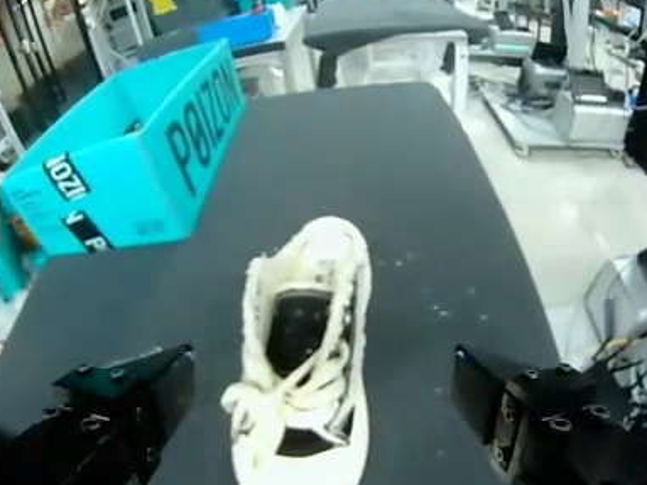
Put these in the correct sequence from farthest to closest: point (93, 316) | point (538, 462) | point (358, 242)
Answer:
1. point (93, 316)
2. point (358, 242)
3. point (538, 462)

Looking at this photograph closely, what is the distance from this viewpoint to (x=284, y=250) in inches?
11.68

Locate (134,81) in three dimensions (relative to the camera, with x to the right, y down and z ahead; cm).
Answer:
(-41.4, -34.6, 64.4)

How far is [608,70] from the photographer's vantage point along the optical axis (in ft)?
5.09

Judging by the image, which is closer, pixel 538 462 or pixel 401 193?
pixel 538 462

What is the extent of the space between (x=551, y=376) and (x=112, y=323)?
0.42 metres

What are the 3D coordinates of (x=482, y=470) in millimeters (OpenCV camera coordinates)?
(117, 171, 207)

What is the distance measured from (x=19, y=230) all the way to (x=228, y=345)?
1.78m

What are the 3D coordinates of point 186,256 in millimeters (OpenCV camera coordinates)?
(-167, 17, 414)

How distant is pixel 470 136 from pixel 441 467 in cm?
191.4

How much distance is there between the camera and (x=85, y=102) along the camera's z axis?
540 millimetres

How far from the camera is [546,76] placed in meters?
1.74

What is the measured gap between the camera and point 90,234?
42.4 cm

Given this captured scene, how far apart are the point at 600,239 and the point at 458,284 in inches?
52.87

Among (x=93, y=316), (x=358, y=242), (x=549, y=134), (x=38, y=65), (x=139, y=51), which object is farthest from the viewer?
(x=38, y=65)

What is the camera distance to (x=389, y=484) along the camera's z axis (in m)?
0.21

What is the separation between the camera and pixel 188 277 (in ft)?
1.27

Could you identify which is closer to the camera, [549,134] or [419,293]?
[419,293]

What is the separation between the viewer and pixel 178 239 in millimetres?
433

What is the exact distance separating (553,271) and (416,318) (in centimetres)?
112.0

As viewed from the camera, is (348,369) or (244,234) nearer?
(348,369)

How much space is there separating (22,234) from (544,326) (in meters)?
2.04

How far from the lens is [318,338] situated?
240 mm
